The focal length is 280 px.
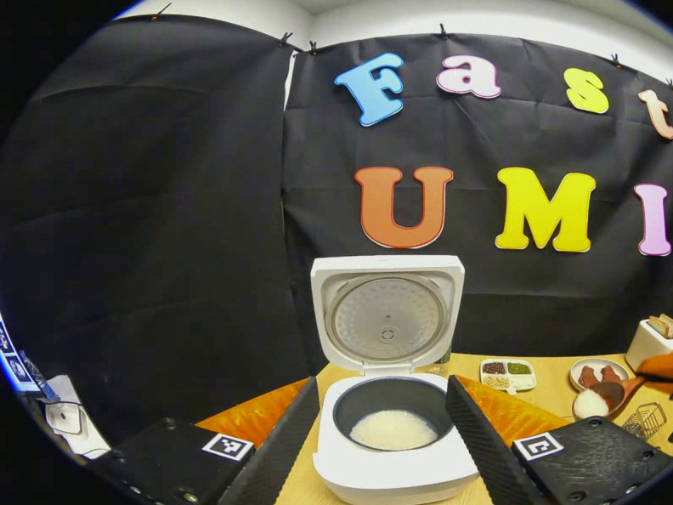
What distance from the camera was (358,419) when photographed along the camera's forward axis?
406 millimetres

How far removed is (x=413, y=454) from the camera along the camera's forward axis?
241 mm

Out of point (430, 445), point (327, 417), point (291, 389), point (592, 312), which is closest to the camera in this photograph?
point (291, 389)

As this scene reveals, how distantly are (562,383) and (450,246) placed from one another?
56.6 cm

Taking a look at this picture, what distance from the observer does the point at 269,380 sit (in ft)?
2.872

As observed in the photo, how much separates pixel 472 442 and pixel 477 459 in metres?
0.013

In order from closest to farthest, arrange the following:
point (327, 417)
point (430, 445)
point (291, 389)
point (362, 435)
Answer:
point (291, 389) → point (430, 445) → point (327, 417) → point (362, 435)

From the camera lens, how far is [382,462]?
235 millimetres

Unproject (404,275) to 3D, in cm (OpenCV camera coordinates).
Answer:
(9.3, 3.7, 36.4)

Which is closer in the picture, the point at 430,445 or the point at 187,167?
the point at 430,445

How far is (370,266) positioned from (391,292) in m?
0.060

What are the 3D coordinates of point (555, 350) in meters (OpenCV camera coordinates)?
(0.734, 0.389, 0.647)

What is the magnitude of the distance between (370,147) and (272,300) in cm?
66.5

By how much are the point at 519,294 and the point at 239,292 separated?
2.877 feet

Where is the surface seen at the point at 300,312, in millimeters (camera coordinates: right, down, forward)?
(-140, 249, 983)

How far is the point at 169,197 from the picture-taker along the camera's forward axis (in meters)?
0.636

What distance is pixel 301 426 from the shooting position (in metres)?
0.107

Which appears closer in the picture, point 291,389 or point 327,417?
point 291,389

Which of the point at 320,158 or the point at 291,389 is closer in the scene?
the point at 291,389

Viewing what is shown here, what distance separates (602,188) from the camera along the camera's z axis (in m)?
0.513

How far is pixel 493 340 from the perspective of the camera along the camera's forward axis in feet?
2.385

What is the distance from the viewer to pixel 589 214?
0.553 m

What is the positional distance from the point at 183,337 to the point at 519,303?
3.365ft
